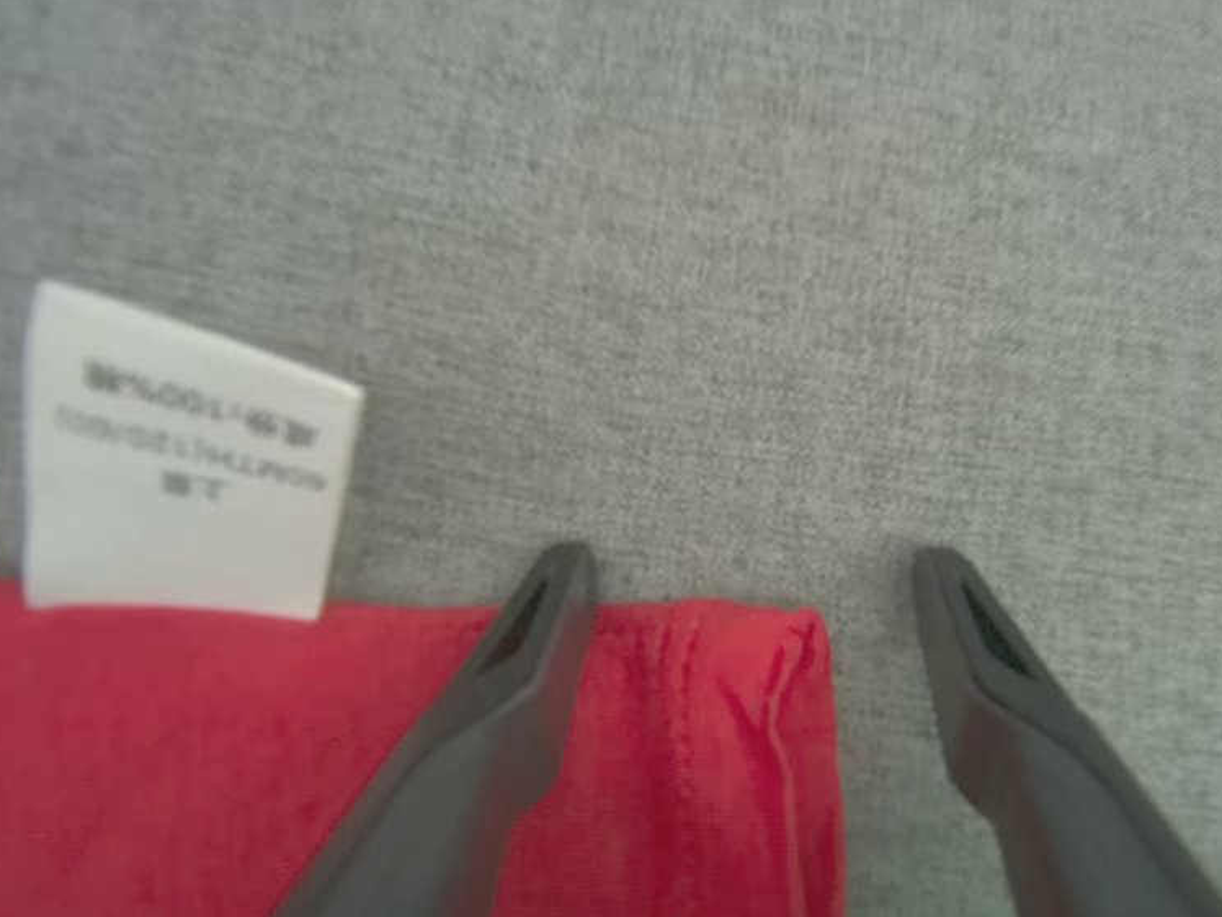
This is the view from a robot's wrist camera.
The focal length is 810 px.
Tell me how wide the white label is. Use cm.
roughly 2.9 cm
What depth does the camera see the white label at (cm)?
roughly 7.2 cm
